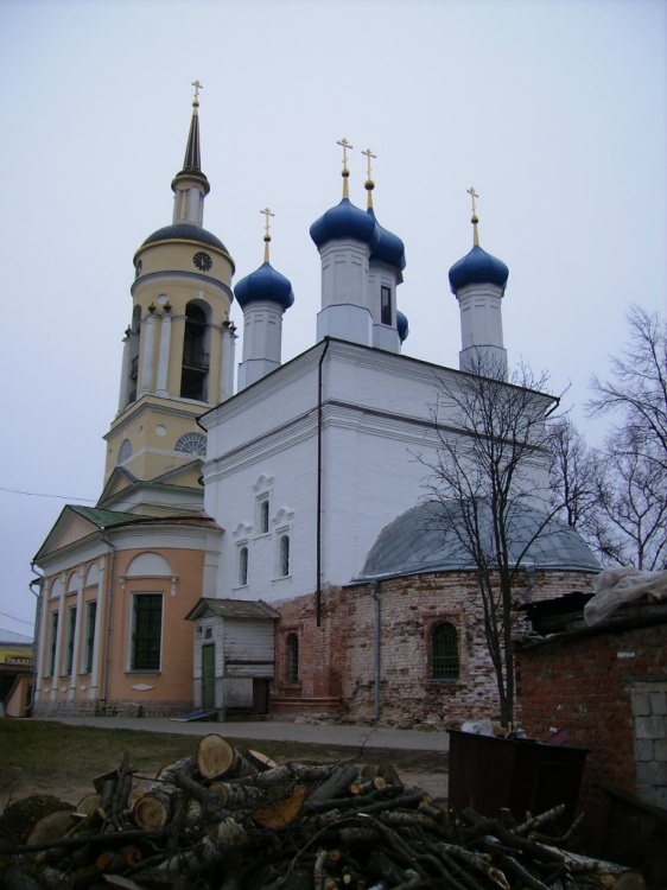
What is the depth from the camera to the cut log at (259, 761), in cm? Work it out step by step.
Edge pixels: (246, 751), (273, 769)
Real span across the line of sight: about 22.3 cm
Apparent span = sqrt((273 - 246)^2 + (769 - 751)^2) = 32 px
Focal length: about 870 px
Distance from the camera = focal length * real span / apparent span = 870 * 22.3 / 32 = 606.3 cm
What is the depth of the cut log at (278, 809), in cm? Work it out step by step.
Edge pixels: (256, 823), (306, 789)
Real span across the line of sight: about 34.4 cm
Apparent span = sqrt((306 - 256)^2 + (823 - 789)^2) = 60 px
Distance from the camera = focal length * real span / apparent span = 870 * 34.4 / 60 = 498.8 cm
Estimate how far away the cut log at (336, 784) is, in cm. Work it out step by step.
Edge pixels: (314, 803), (355, 766)
Real span across the line of sight: about 34.7 cm
Apparent span = sqrt((355 - 314)^2 + (803 - 766)^2) = 55 px
Distance from the camera = focal length * real span / apparent span = 870 * 34.7 / 55 = 548.9 cm
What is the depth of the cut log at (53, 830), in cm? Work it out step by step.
Edge pixels: (26, 843), (73, 818)
Real span across the line of sight: about 32.5 cm
Apparent span = sqrt((73 - 26)^2 + (843 - 818)^2) = 53 px
Distance from the camera = focal length * real span / apparent span = 870 * 32.5 / 53 = 533.5 cm
